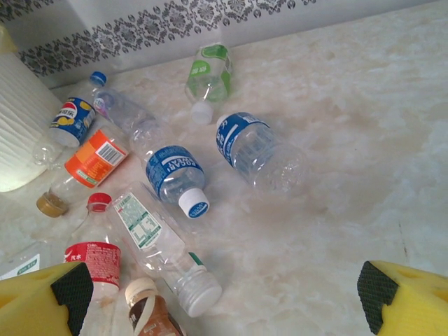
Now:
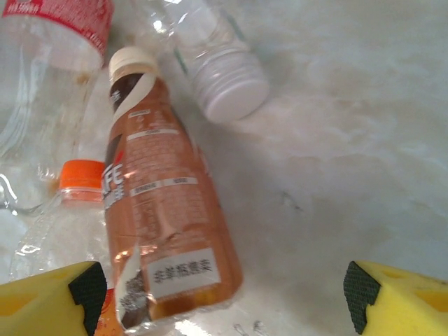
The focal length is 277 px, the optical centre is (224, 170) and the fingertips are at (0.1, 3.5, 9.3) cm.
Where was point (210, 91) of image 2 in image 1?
[189, 300]
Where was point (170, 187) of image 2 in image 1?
out of view
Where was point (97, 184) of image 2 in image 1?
out of view
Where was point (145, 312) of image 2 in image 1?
out of view
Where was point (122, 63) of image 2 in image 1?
[136, 291]
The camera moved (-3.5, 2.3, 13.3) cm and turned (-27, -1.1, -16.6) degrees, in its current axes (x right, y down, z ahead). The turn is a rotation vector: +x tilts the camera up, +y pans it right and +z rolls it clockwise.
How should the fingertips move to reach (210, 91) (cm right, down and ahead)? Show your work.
Match in image 1: (189, 300)
Lens distortion: small
With the camera's turn undone = (189, 300) rotated by (27, 1.1, 16.6) degrees = (183, 150)
Shift in y = 150 - 91 = 59 px
Pixels from centre = 150 - 170 = -20 px
Depth = (focal length × move down - pixels from centre × move ahead) / shift = (277 × 2.3 - (-20) × 13.3) / 59 = (637.1 - (-266)) / 59 = 903.1 / 59 = 15.3 cm
Right of the camera = (x - centre x) × depth / focal length = (210 - 224) × 15.3 / 277 = -0.8 cm
Down from the camera = (y - centre y) × depth / focal length = (91 - 170) × 15.3 / 277 = -4.4 cm
From the fingertips = (right, down, depth) - fingertips = (-0.8, -4.4, 15.3) - (0.1, 3.5, 9.3) = (-0.9, -7.9, 6.0) cm
Is that point where the fingertips would close? no
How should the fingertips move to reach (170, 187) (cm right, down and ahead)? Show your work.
Match in image 1: out of view, so can't triangulate
Depth ≈ 12.3 cm
Right of the camera = (x - centre x) × depth / focal length = (170 - 224) × 12.3 / 277 = -2.4 cm
Down from the camera = (y - centre y) × depth / focal length = (187 - 170) × 12.3 / 277 = 0.8 cm
From the fingertips = (right, down, depth) - fingertips = (-2.4, 0.8, 12.3) - (0.1, 3.5, 9.3) = (-2.5, -2.7, 3.0) cm
Is that point where the fingertips would close? no
